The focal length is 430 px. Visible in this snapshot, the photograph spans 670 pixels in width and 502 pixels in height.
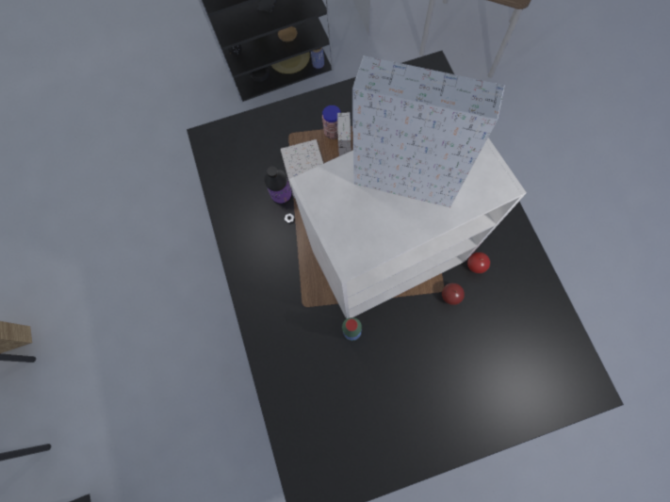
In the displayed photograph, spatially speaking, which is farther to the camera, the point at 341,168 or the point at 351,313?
the point at 351,313

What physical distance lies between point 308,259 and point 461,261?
1.524 feet

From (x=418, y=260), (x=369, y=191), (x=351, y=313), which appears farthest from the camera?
(x=351, y=313)

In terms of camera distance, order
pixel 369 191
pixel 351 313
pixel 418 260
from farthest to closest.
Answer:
pixel 351 313 > pixel 418 260 > pixel 369 191

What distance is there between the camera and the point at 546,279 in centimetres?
128.2

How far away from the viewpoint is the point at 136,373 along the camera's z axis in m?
1.879

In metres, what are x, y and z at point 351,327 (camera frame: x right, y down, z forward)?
(0.042, 0.197, 1.113)

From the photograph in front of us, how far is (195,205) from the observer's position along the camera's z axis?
210.0 cm

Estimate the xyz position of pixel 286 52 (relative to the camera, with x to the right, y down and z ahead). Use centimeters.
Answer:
(-23.3, -96.8, 210.0)

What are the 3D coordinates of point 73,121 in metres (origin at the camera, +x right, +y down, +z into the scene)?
(-1.371, -0.675, 2.273)

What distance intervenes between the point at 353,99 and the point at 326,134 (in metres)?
0.857

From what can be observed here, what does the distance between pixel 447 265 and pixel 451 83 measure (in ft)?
2.617

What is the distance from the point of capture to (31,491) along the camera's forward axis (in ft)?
5.783

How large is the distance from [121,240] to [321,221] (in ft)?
5.182

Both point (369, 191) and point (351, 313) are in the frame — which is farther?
point (351, 313)

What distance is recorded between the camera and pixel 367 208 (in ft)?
2.749

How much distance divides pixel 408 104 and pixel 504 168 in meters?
0.366

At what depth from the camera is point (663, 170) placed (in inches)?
80.30

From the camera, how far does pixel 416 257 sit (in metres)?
0.973

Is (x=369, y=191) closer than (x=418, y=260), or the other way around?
(x=369, y=191)

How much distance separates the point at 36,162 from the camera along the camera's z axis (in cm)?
221.2

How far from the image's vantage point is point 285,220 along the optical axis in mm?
1367

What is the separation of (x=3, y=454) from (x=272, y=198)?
1.356 m
